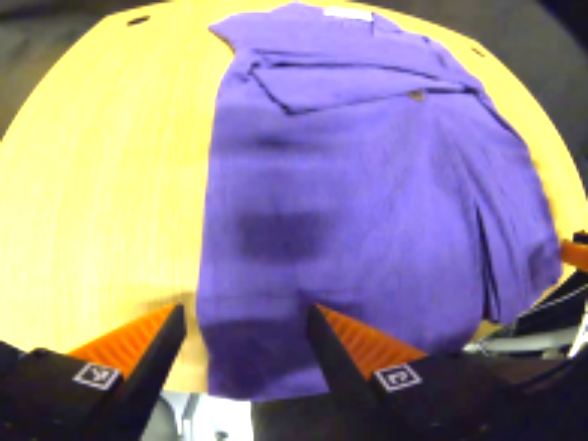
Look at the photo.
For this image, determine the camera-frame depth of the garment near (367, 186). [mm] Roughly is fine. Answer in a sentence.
The depth is 197 millimeters.
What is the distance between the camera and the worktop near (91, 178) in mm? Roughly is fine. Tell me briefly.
Somewhere near 175 millimeters.
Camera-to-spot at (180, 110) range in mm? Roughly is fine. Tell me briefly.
Somewhere near 212 millimeters.
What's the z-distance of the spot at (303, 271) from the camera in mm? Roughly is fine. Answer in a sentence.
The spot at (303, 271) sits about 171 millimeters away.
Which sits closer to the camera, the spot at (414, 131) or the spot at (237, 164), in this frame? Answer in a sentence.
The spot at (237, 164) is nearer.
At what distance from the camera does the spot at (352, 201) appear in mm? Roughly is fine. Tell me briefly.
Roughly 190 millimeters from the viewpoint.
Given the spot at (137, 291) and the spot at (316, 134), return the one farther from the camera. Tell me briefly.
the spot at (316, 134)
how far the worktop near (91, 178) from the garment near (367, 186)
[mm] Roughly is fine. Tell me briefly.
Roughly 237 millimeters in a straight line.
